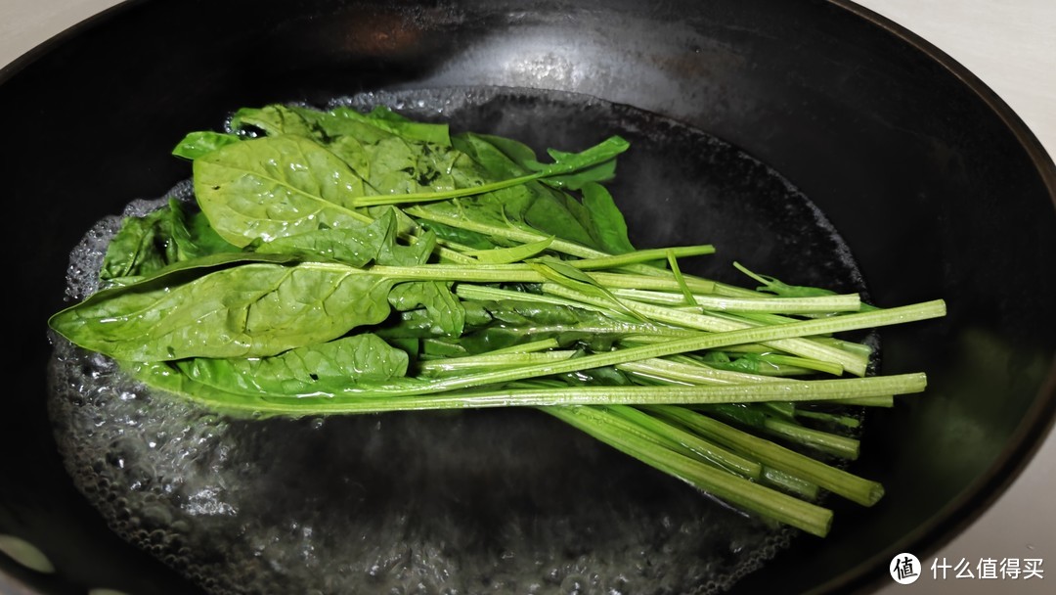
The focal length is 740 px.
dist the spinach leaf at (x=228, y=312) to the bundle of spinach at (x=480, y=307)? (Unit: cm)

7.1

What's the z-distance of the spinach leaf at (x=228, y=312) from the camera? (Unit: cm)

20.0

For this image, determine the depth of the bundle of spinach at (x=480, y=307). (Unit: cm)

22.5

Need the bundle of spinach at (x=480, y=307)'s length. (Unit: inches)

9.6

